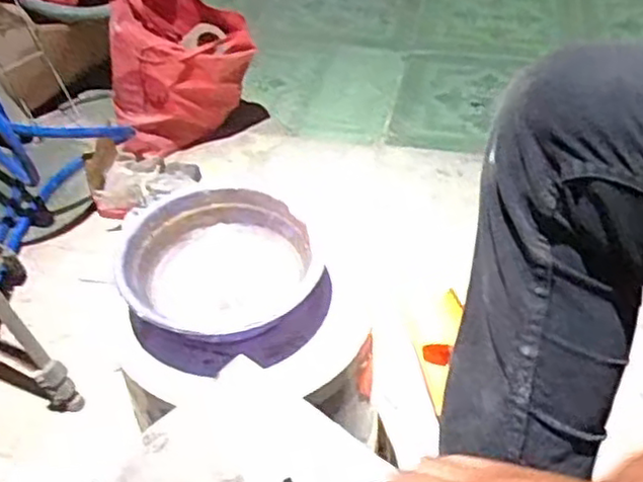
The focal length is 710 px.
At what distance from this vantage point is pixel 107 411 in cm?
99.4

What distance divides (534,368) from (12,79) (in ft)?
4.093

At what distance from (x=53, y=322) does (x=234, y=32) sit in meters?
0.637

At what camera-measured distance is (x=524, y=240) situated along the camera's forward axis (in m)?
0.491

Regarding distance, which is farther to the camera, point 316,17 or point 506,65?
point 316,17

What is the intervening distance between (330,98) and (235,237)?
2.844ft

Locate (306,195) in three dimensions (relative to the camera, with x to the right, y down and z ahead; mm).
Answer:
(-29, -86, 1355)

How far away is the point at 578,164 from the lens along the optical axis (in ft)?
1.465

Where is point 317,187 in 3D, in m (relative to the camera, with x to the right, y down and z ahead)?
(-0.008, -0.102, 1.363)

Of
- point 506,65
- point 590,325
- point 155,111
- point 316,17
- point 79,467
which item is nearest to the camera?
point 590,325

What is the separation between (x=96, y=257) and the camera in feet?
4.082

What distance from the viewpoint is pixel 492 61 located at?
161.7cm

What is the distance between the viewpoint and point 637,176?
0.432m

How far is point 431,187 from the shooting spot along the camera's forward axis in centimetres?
139.7

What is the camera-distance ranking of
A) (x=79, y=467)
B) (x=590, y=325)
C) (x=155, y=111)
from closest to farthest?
(x=590, y=325), (x=79, y=467), (x=155, y=111)

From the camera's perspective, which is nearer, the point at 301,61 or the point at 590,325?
the point at 590,325

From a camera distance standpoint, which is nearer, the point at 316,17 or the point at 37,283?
the point at 37,283

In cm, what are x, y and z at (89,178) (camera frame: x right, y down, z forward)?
(-41.2, -11.0, 125.7)

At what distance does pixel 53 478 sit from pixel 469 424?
0.637m

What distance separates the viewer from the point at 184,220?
75.0cm

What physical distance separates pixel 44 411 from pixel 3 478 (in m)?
0.105

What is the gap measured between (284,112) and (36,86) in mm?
516

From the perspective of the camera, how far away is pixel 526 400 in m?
0.503
